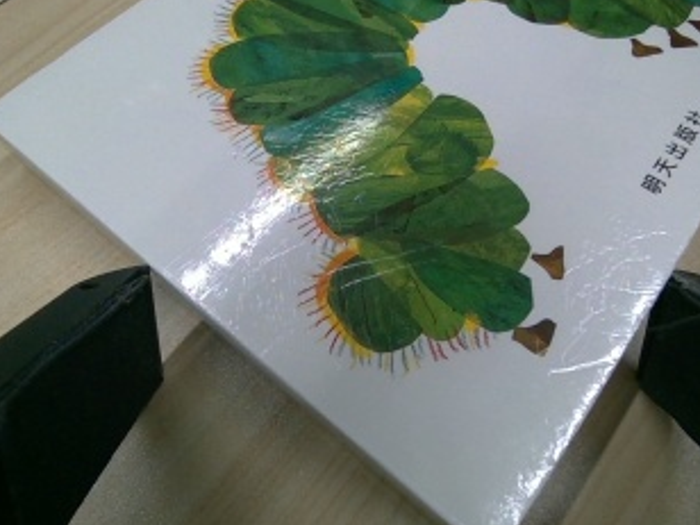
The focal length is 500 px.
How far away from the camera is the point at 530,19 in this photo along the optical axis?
0.115 metres

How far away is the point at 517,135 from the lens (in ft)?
0.330

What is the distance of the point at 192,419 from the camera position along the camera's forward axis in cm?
9.4

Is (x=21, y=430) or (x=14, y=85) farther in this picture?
(x=14, y=85)

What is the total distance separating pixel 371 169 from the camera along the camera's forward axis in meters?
0.097

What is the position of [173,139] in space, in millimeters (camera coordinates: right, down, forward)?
(-36, -25, 101)

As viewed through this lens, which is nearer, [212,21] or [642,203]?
[642,203]

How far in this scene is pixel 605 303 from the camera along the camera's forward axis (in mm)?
83

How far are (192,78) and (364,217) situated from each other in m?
0.051

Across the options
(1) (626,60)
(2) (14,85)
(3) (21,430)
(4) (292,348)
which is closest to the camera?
(3) (21,430)

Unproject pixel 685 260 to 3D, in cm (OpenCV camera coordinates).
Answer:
(7.3, -0.1, 10.5)

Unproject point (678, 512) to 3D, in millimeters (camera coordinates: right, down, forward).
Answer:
(57, 44, 84)

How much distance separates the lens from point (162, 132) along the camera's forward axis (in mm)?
102

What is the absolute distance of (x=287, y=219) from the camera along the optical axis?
3.65 inches

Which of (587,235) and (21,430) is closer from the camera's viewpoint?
(21,430)

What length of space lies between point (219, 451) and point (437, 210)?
0.198 ft

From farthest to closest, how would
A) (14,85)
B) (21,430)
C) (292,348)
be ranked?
(14,85) → (292,348) → (21,430)

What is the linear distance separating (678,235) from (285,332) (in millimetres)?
75

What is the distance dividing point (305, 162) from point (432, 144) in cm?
2.6

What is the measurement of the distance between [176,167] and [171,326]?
32mm

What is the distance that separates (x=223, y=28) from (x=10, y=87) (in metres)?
0.064

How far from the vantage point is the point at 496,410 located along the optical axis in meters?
0.078

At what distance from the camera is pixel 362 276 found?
3.45 inches
